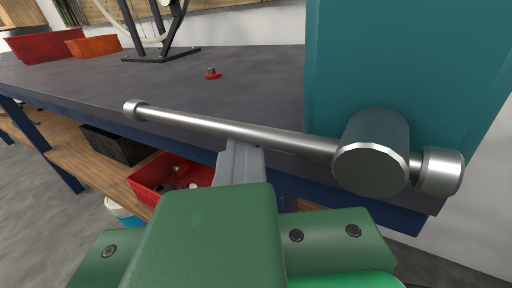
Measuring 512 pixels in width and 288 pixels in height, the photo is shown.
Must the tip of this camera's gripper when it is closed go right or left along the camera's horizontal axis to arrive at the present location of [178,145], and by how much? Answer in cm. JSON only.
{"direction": "left", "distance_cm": 12.5}

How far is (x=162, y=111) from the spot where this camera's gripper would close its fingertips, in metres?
0.069

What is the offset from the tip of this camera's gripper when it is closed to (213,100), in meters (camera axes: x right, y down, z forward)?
(-0.068, -0.077, 0.215)

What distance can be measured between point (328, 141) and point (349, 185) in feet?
0.074

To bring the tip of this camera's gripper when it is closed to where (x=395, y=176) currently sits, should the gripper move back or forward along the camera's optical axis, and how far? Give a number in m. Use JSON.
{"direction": "back", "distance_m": 0.076}

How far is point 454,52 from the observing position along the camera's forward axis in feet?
0.269

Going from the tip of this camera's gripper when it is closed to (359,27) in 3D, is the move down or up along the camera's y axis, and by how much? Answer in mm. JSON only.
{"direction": "up", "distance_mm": 51}

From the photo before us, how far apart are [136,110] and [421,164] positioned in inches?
7.71

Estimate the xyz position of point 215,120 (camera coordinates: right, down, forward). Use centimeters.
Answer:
(-2.7, -1.5, 13.6)

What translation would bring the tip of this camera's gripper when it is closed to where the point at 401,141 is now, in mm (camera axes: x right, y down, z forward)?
(69, 0, -73)

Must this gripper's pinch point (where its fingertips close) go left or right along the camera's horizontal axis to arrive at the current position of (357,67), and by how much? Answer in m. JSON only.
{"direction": "right", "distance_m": 0.059}

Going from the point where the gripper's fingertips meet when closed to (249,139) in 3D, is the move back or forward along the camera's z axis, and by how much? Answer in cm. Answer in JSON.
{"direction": "back", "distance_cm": 3.6}

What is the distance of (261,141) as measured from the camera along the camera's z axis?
118 millimetres

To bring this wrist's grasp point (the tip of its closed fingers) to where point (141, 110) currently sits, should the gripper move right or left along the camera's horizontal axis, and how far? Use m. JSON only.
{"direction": "left", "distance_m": 0.087}

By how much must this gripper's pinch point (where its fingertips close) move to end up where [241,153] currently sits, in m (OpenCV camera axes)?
(0.000, 0.007, -0.036)

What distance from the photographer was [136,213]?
0.847 meters

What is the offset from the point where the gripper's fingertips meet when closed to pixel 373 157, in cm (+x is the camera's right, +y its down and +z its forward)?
(5.5, 0.7, -7.6)

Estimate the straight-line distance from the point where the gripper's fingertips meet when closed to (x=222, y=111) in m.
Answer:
0.183

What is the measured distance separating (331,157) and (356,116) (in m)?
0.027

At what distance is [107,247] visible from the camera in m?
0.068
